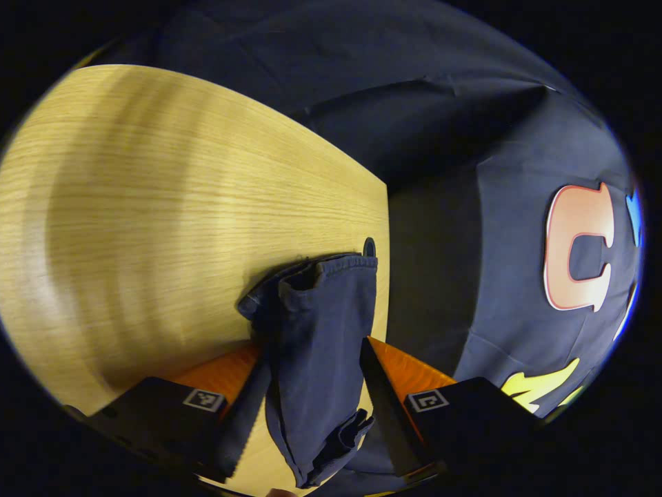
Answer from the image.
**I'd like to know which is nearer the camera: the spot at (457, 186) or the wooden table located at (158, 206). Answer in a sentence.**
The wooden table located at (158, 206) is closest.

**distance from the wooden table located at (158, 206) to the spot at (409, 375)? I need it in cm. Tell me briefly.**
Estimated: 14.3 centimeters.

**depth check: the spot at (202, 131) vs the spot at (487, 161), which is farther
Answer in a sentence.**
That's the spot at (487, 161).

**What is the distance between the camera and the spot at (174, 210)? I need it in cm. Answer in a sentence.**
The depth is 8.0 centimeters.

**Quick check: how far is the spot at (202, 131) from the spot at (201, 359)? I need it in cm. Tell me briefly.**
Somewhere around 13.6 centimeters.

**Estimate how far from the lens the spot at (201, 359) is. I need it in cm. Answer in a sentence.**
Its depth is about 8.7 centimeters.

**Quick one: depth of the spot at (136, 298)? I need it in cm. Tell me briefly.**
Roughly 6.3 centimeters from the viewpoint.

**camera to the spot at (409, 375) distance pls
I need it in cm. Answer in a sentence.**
The camera is 8.2 centimeters from the spot at (409, 375).

